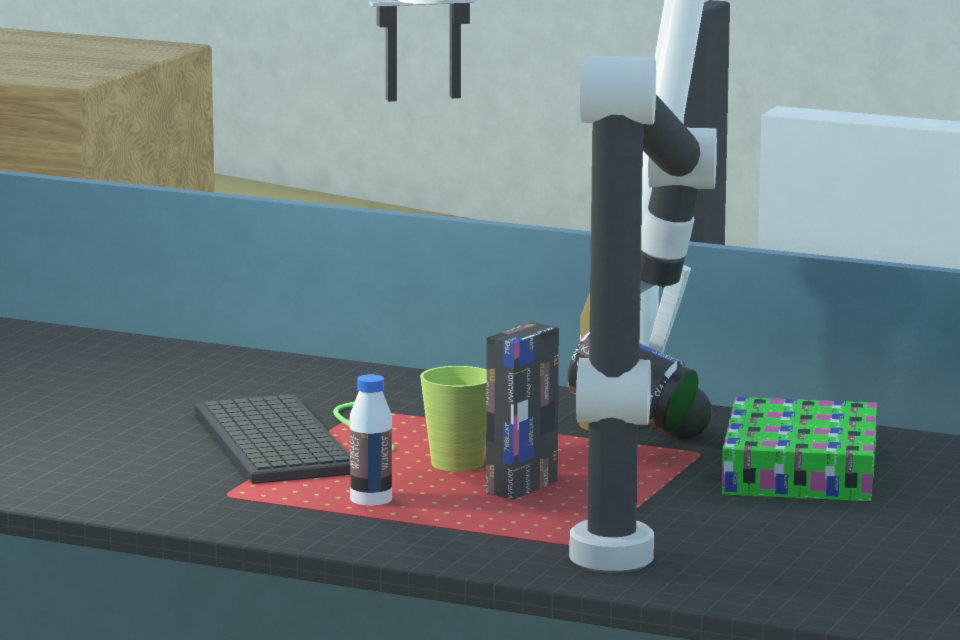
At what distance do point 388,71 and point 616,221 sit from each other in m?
0.71

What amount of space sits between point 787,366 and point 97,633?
1.18 meters

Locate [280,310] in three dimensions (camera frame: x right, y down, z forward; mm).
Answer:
(-279, -13, 4545)

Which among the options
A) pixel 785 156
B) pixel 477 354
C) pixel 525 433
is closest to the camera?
pixel 525 433

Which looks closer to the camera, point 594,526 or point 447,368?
point 594,526

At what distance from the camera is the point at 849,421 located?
3.84m

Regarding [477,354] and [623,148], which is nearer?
[623,148]

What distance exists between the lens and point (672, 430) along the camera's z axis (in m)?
3.85

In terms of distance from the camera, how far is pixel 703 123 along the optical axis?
217.21 inches

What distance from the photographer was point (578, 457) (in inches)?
153.02

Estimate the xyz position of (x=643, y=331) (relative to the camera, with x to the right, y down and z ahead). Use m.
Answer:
(0.204, 0.014, 4.053)

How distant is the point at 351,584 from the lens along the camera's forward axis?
11.572 ft

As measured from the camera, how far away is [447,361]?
14.623 ft

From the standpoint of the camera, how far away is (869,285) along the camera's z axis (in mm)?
4181

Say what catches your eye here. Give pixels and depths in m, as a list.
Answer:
- bottle [370, 444]: 3.690 m
- box [522, 410]: 3.715 m

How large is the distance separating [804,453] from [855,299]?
1.683 feet

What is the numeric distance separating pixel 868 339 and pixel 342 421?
703 millimetres

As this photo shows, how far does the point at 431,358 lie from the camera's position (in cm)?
446.6
